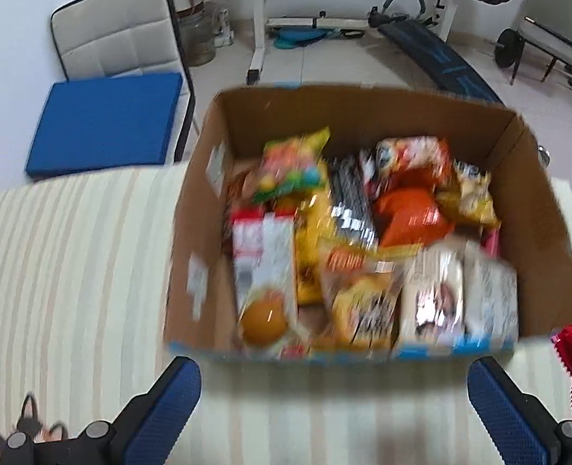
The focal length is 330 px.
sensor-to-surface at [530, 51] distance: 1597 millimeters.
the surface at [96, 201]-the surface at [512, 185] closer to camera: The surface at [512, 185].
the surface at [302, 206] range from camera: 315 millimeters.
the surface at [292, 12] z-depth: 1651 millimeters.
